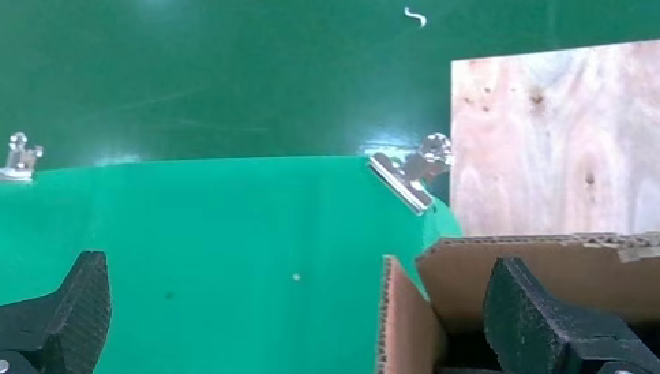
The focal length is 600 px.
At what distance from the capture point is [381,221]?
1.829 ft

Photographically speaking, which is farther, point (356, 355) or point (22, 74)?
point (22, 74)

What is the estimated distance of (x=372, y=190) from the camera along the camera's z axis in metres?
0.570

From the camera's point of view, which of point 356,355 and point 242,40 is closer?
point 356,355

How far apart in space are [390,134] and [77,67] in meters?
0.435

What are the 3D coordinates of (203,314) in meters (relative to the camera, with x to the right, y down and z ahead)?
(-0.124, 0.125, 0.566)

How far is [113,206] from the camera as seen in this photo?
2.111 ft

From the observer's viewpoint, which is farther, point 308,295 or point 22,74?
point 22,74

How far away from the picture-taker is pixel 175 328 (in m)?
0.571

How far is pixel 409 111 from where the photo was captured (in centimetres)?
62.5

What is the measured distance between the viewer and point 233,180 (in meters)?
0.610

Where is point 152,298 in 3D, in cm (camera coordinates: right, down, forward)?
(-18.3, 11.4, 59.0)

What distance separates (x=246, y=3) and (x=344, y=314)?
1.317 feet

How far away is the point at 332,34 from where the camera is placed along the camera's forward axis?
0.678 m

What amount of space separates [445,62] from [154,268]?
36.5cm

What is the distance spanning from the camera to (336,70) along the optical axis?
66.3 cm

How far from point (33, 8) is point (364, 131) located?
53.6 cm

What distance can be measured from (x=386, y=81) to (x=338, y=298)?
24.0cm

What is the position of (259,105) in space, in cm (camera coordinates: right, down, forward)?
(-8.1, -9.1, 67.8)

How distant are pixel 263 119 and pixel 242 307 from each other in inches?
8.74

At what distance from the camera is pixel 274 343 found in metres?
0.537
